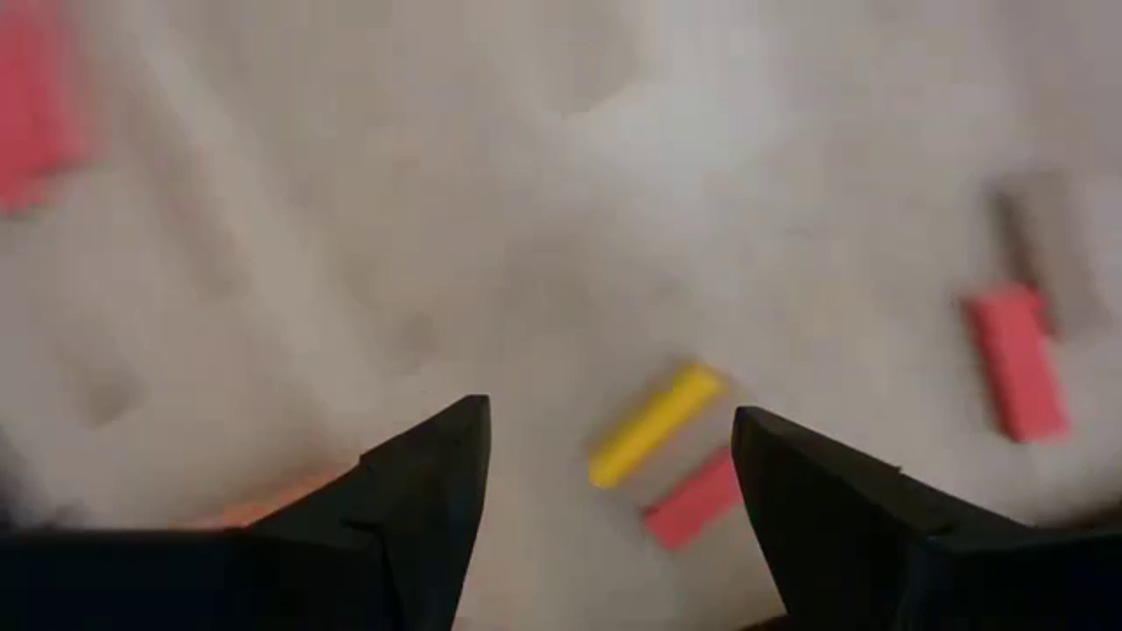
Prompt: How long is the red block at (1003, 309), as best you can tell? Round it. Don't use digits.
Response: Three inches

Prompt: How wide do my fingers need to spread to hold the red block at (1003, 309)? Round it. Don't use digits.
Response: One inch

